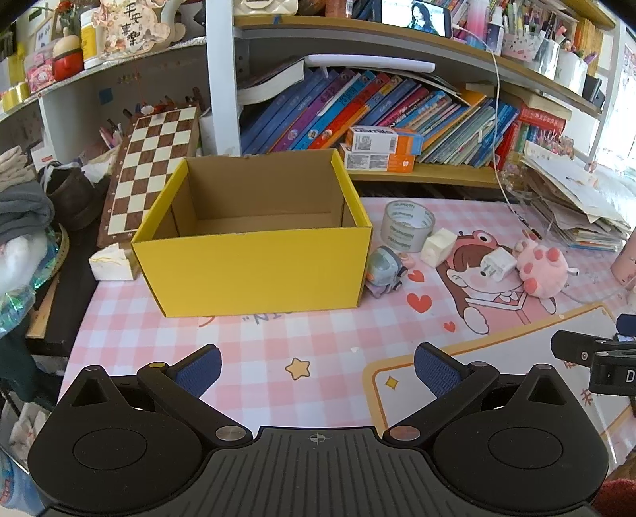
Q1. What's the z-distance of the chessboard @ (153, 175) from the camera?
A1. 40.9 cm.

Q2. What's the z-distance of the spot at pixel (485, 118) from the camera?
A2. 54.1 cm.

Q3. What's the z-distance of the pink plush @ (543, 271) from the camera?
A3. 35.2 cm.

Q4. What's the z-distance of the spot at pixel (356, 95) from the camera?
A4. 49.5 cm.

Q5. What's the z-distance of the small grey-blue toy car @ (384, 271) from the camera?
A5. 33.4 cm.

Q6. What's the z-distance of the open yellow cardboard box @ (254, 267) from the camera?
A6. 29.2 cm.

Q7. What's the z-distance of the white block @ (437, 247) from the camera?
A7. 39.7 cm.

Q8. depth from camera for the white charger plug @ (497, 265)
A8. 39.4 cm.

